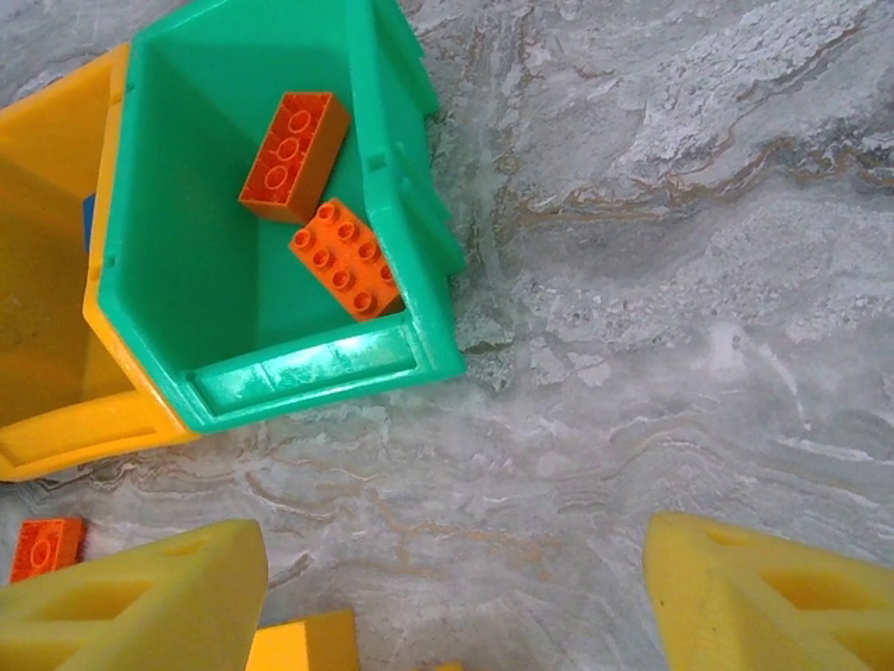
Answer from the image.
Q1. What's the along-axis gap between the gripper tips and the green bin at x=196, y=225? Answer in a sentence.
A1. The approach depth from the fingertips to the green bin at x=196, y=225 is about 0.173 metres.

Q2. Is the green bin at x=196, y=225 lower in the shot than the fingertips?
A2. No.

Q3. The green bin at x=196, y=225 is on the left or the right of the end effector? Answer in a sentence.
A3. For alignment with the green bin at x=196, y=225, the direction of travel is left.

